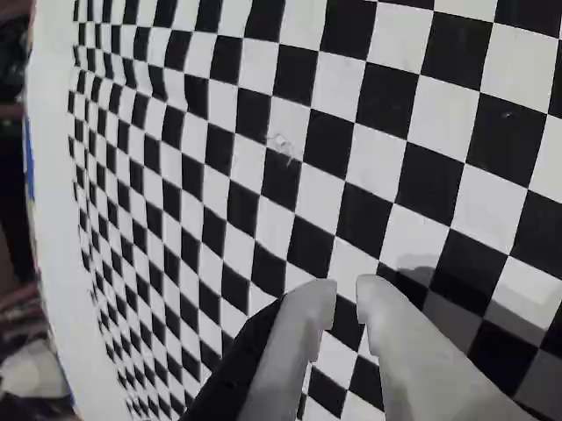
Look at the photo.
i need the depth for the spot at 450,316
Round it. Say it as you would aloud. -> Fourteen centimetres.
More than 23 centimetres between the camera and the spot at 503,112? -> No.
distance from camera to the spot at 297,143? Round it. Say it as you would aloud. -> Seventeen centimetres.
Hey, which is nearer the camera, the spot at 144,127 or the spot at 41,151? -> The spot at 144,127.
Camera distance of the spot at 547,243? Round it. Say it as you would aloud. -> Eleven centimetres.
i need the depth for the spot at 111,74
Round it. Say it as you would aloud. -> Twenty-eight centimetres.
